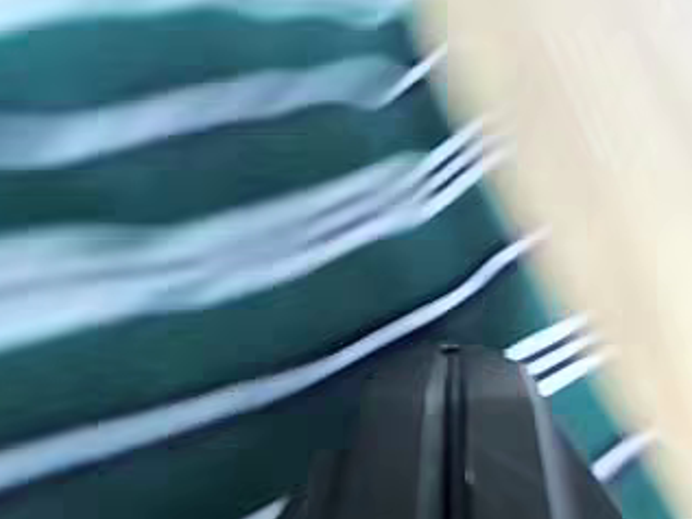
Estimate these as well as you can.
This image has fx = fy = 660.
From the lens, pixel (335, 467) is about 65 mm away.
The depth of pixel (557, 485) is 62 mm.
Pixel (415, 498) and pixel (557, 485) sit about 14 mm from each other.
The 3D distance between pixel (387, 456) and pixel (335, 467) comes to 5 mm.
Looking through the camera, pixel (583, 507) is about 60 mm away.
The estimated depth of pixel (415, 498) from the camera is 61 mm.
